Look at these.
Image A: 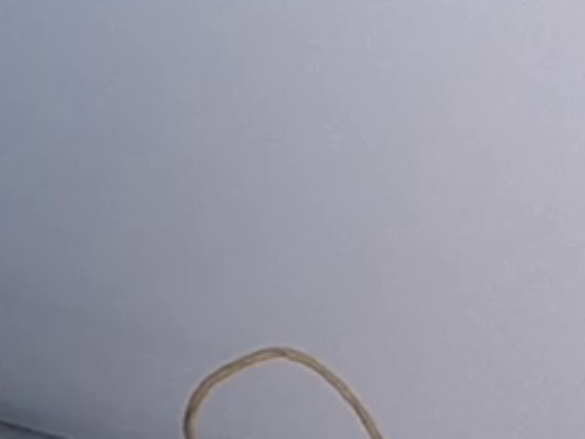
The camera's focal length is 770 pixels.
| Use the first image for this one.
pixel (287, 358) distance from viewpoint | 54.3 centimetres |
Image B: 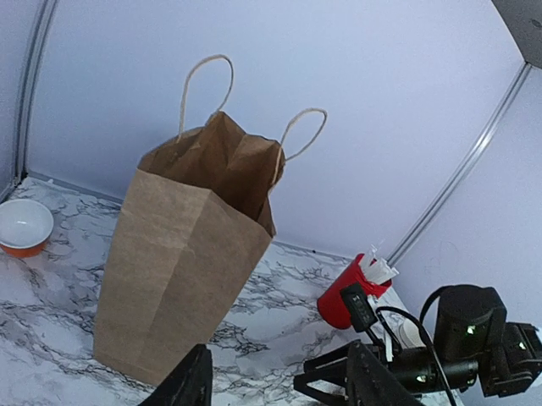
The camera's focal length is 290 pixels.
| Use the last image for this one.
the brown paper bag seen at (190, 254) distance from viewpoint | 21.5 centimetres |
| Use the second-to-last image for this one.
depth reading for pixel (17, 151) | 43.9 centimetres |
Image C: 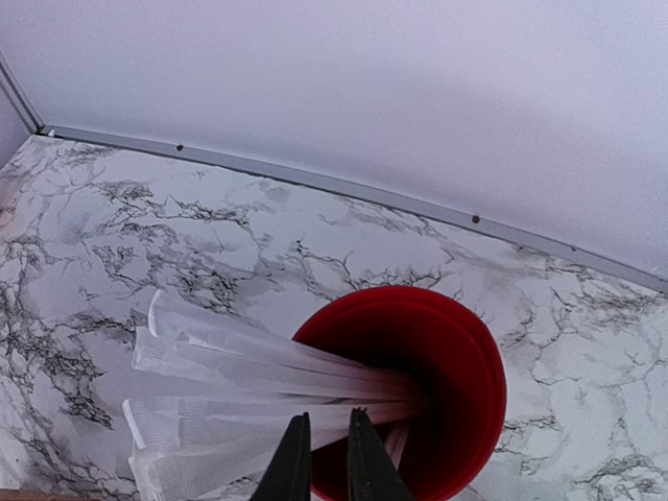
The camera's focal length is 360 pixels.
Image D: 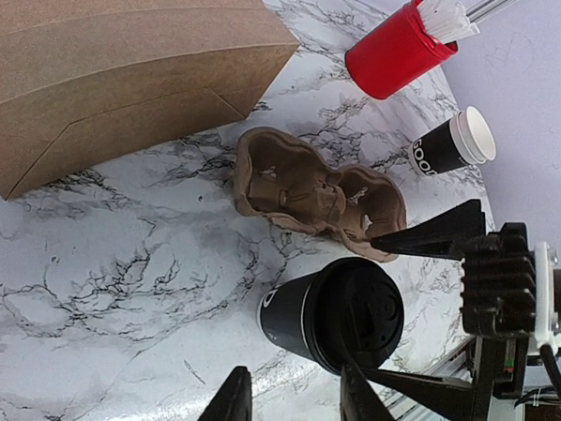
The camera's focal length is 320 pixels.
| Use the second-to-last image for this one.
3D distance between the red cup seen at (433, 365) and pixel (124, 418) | 27.3 centimetres |
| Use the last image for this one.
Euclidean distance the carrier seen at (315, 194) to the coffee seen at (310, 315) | 14.4 centimetres |
